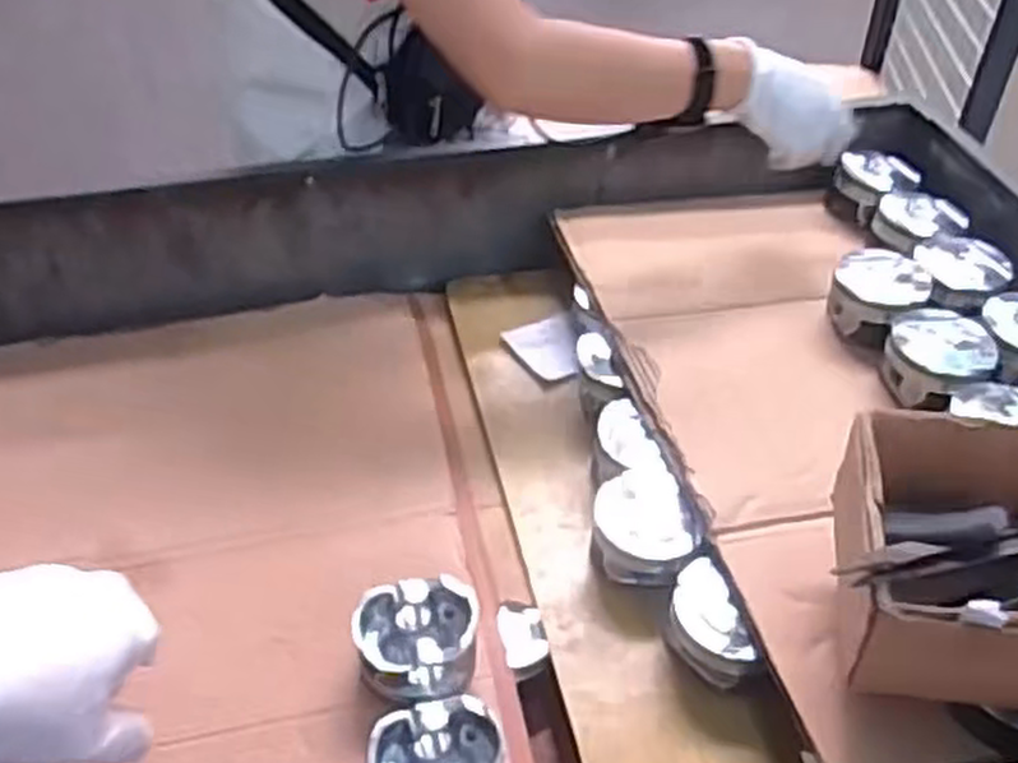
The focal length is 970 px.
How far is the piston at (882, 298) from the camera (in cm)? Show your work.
Opposite edges: (827, 297), (930, 296)
Real span ≈ 9.6 cm
Span in pixels = √((930 − 827)² + (297 − 296)²) = 103 px
Distance = focal length × real span ÷ span in pixels = 970 × 9.6 ÷ 103 = 90.4 cm
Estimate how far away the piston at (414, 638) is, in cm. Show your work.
Opposite edges: (351, 638), (476, 638)
Real span ≈ 9.1 cm
Span in pixels = 476 − 351 = 125 px
Distance = focal length × real span ÷ span in pixels = 970 × 9.1 ÷ 125 = 70.6 cm
